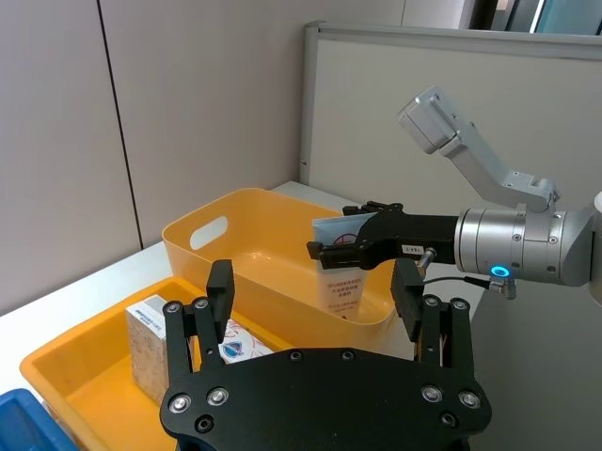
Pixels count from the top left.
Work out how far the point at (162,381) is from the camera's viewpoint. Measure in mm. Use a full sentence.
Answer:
The point at (162,381) lies at roughly 352 mm from the camera.
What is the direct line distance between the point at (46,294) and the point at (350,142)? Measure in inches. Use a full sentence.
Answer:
A string stretched from the point at (46,294) to the point at (350,142) would measure 22.5 in.
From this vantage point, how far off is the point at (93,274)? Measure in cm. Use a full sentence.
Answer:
The depth of the point at (93,274) is 54.6 cm.
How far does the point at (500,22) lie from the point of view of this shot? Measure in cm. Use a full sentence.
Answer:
The point at (500,22) has a depth from the camera of 127.3 cm.
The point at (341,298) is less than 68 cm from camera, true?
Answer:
yes
